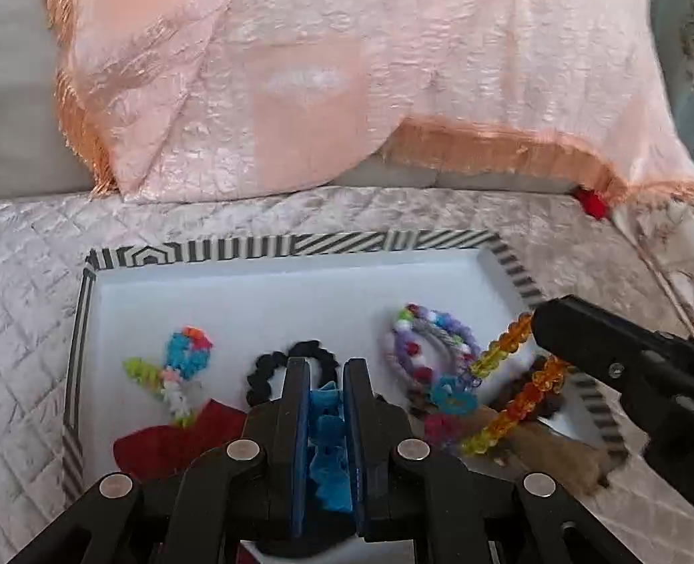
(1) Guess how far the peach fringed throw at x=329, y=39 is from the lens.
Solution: Its depth is about 30.2 centimetres.
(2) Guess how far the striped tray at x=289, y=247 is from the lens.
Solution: Its depth is about 29.2 centimetres.
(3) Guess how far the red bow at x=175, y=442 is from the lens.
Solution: Its depth is about 18.2 centimetres.
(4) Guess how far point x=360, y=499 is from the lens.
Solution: Its depth is about 7.2 centimetres.
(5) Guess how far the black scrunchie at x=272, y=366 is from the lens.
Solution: Its depth is about 24.3 centimetres.
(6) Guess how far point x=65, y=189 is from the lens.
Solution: Its depth is about 34.6 centimetres.
